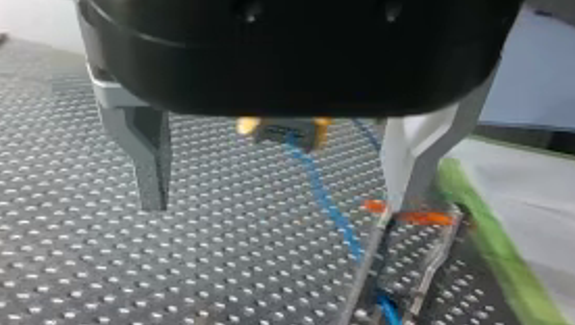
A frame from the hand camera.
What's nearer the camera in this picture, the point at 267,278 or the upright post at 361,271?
the upright post at 361,271
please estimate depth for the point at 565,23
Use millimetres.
around 1372 mm
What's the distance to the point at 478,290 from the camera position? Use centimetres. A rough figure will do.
around 52 cm
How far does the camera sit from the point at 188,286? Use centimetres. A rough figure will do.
around 42 cm
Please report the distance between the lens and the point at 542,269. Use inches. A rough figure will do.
around 23 in
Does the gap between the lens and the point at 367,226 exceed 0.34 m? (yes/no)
yes
